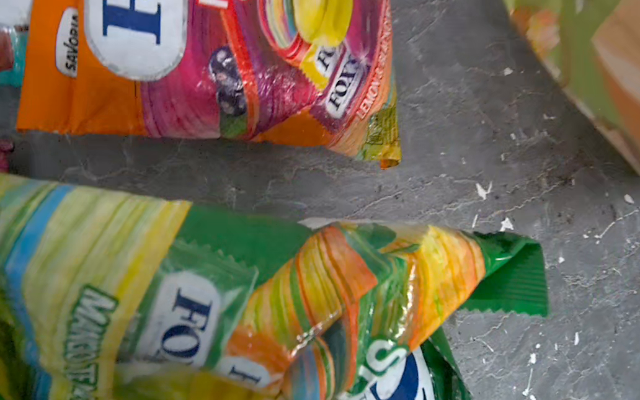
<question>Looking at this photo, what's the depth of the point at 154,26?
A) 15.3 cm B) 25.8 cm</question>
<answer>A</answer>
<question>How far does the camera sit from the green-yellow packet seen at 111,270?
A) 7.8 cm B) 5.0 cm</question>
<answer>A</answer>
<question>the depth at the point at 139,166?
A) 9.9 cm B) 17.7 cm C) 31.7 cm D) 56.6 cm</question>
<answer>B</answer>
<question>need distance the green-yellow packet seen at 111,270 to the point at 303,368
A) 10.4 cm B) 6.6 cm C) 4.3 cm</question>
<answer>C</answer>
<question>Let me know the depth of the point at 517,86.
A) 26.6 cm B) 37.8 cm</question>
<answer>A</answer>
<question>Which of the point at 240,126 and the point at 303,368 is at the front, depth-wise?
A) the point at 240,126 B) the point at 303,368</question>
<answer>B</answer>
